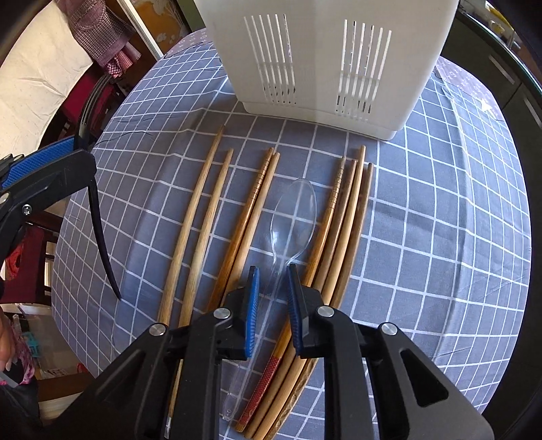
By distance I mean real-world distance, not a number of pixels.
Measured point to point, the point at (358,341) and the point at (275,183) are 11.4 centimetres apart.
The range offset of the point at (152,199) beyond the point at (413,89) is 8.1 centimetres.
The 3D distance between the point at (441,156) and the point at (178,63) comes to 36.1 centimetres.
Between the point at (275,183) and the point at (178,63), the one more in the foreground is the point at (275,183).
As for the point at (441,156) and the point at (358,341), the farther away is the point at (441,156).
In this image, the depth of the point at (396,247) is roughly 12.2 centimetres.
